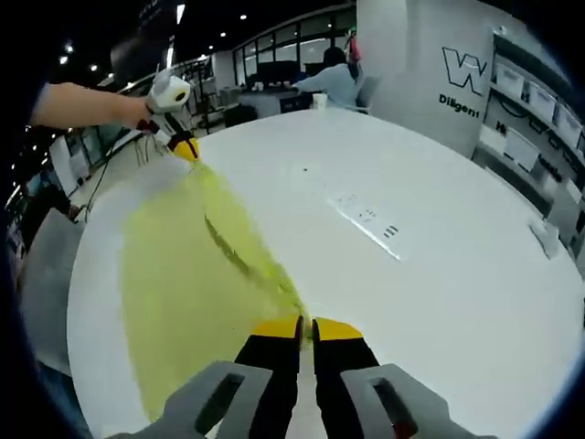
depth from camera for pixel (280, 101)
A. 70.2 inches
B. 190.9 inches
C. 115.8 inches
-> A. 70.2 inches
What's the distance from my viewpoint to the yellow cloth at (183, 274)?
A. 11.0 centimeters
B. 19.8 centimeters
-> B. 19.8 centimeters
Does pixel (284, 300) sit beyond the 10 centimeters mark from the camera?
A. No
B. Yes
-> B. Yes
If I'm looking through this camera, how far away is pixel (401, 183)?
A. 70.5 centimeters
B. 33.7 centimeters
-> B. 33.7 centimeters
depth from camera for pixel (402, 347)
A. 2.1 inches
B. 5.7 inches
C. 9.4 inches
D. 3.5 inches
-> B. 5.7 inches
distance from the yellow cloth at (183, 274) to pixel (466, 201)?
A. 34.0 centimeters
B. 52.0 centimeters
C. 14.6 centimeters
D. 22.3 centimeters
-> B. 52.0 centimeters
